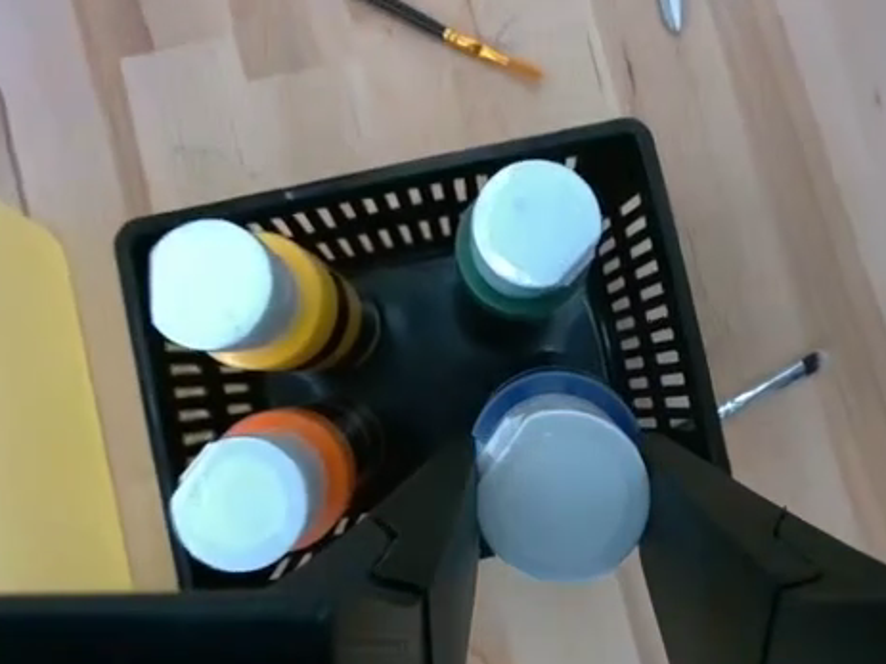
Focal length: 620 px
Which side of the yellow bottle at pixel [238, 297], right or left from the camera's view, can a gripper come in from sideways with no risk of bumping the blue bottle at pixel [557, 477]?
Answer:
Left.
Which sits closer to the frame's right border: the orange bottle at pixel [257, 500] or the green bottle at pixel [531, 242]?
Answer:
The green bottle.
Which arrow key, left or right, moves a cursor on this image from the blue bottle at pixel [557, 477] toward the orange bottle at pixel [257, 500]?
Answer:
Left.
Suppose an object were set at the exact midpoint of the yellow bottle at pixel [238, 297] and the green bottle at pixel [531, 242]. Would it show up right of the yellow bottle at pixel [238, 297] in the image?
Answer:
Yes.
